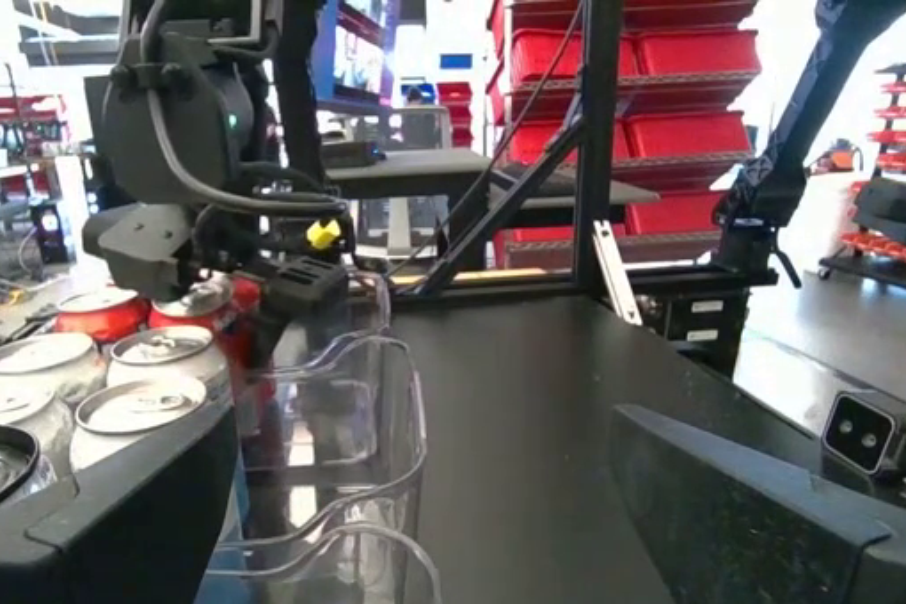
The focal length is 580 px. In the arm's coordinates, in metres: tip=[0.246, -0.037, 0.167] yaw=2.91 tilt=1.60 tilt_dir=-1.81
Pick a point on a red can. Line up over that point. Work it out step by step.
Red can: pixel (103, 313)
Spot straight below the gripper: below the picture
Gap right in the picture ≈ -0.207 m
Gap up in the picture ≈ 0.280 m
Picture right, in the arm's axes = (cos(yaw), sin(yaw)) = (cos(2.91), sin(2.91)) = (-0.973, 0.230)
Picture up, in the arm's axes = (-sin(yaw), cos(yaw)) = (-0.230, -0.973)
Move = gap right · picture right + gap up · picture up = -0.207 · (-0.973, 0.230) + 0.280 · (-0.230, -0.973) = (0.137, -0.320) m
New position = tip + move = (0.246, -0.037) + (0.137, -0.320) = (0.383, -0.357) m
Distance to move = √(0.137² + (-0.320)²) = 0.348 m
Lined up before the move (within 0.02 m)? 0.348 ≥ 0.02, so no
